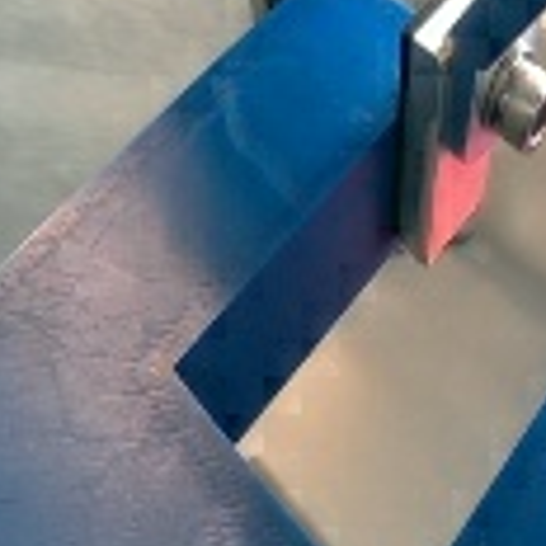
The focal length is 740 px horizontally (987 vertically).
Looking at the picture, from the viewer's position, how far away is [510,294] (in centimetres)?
56.1

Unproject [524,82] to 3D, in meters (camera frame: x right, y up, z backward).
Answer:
(0.040, 0.022, -0.113)

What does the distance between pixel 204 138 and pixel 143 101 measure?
28.7 centimetres

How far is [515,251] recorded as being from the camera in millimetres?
599

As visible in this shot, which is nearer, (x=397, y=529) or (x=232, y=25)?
(x=397, y=529)

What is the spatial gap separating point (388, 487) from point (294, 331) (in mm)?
216

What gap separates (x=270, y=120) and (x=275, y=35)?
0.01 metres

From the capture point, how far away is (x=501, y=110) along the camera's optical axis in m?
0.12

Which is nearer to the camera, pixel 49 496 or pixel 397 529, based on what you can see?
pixel 49 496

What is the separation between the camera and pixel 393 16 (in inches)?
5.15

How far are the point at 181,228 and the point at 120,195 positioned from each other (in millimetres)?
11

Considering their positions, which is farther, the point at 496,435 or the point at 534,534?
the point at 496,435

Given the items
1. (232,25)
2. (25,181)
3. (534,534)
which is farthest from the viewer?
(232,25)

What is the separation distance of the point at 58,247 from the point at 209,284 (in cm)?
2.3

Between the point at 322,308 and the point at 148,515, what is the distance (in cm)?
4.6

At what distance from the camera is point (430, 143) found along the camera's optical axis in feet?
0.38

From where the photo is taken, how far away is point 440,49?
0.11 m

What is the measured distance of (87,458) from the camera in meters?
0.10

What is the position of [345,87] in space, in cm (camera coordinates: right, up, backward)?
(1.2, 2.3, -12.3)

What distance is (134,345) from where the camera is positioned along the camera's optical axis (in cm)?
10.3

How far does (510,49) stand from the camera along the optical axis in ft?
0.36

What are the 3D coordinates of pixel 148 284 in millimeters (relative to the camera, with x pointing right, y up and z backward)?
(-18, -1, -108)

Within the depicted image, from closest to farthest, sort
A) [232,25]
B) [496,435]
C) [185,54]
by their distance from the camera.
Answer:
[496,435] → [185,54] → [232,25]
